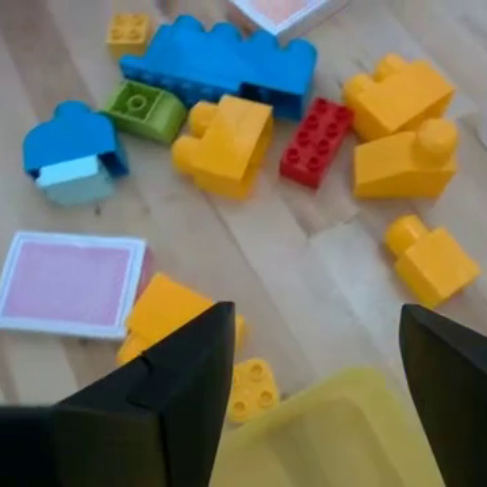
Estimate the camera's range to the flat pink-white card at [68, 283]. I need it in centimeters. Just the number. 28.1
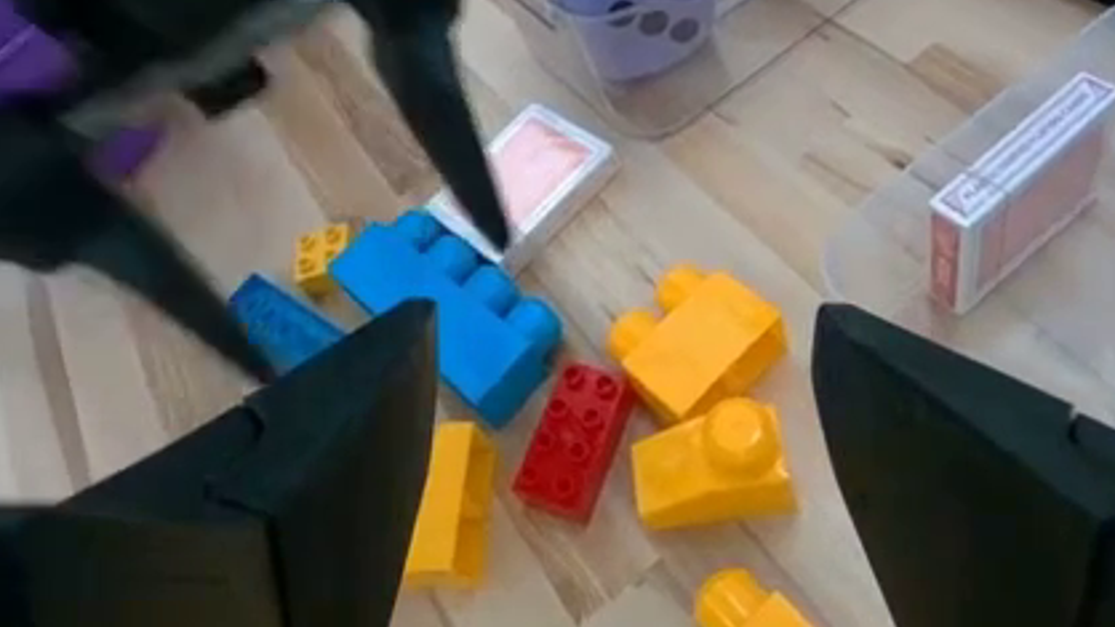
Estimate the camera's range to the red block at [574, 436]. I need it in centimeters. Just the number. 38.1
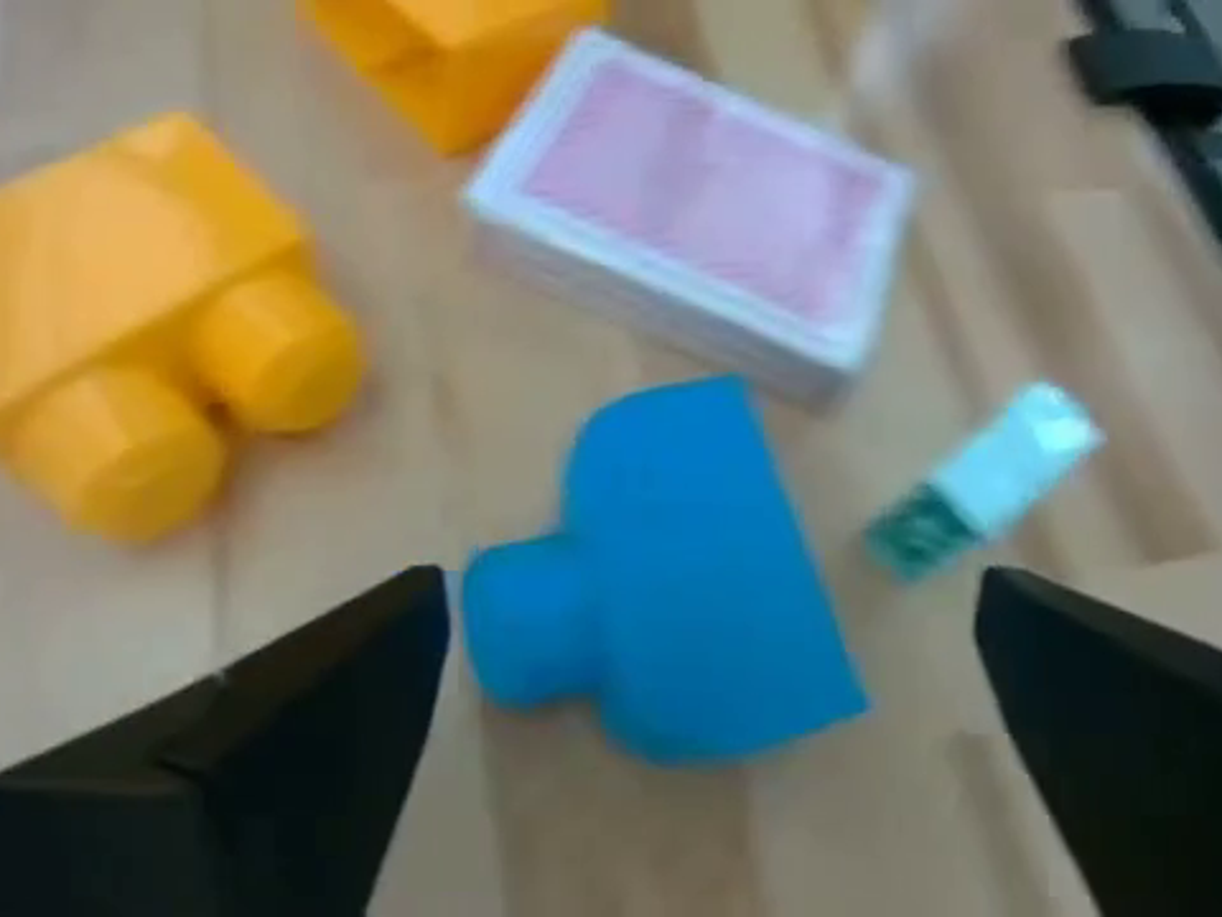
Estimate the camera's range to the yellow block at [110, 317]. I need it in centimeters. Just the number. 13.5
